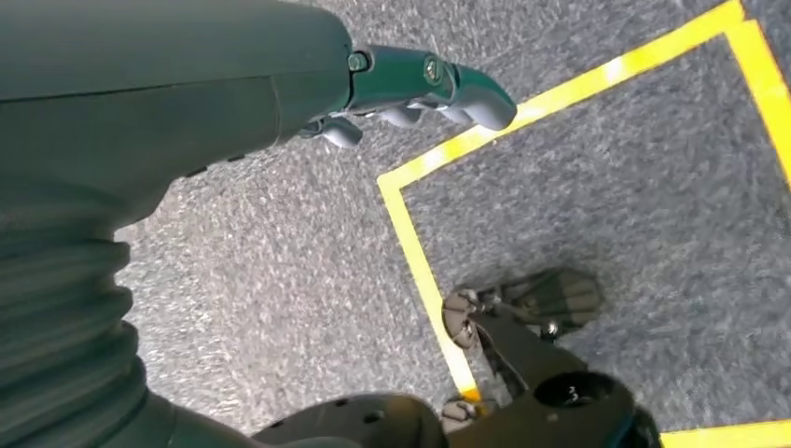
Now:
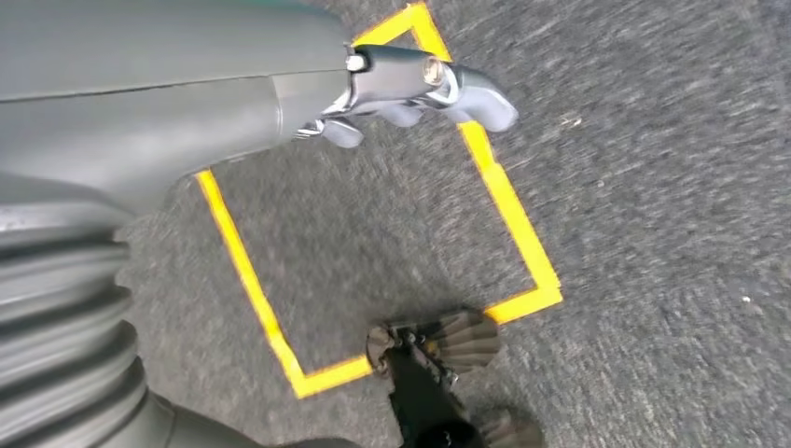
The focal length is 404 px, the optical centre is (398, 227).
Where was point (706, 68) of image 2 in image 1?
out of view
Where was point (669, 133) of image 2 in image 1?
out of view
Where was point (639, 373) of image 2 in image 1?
out of view
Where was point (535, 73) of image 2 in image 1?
out of view
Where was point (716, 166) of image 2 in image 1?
out of view
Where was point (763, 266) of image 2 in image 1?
out of view
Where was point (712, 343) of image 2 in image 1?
out of view
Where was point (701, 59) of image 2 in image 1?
out of view
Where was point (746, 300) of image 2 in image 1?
out of view
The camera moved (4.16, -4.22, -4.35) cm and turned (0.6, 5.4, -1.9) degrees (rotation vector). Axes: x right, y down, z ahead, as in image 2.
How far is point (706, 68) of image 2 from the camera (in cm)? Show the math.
Same point in image 1: out of view, so can't triangulate
Depth by eye ≈ 22.0 cm
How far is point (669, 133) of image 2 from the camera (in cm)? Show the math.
Same point in image 1: out of view, so can't triangulate
Depth by eye ≈ 22.9 cm
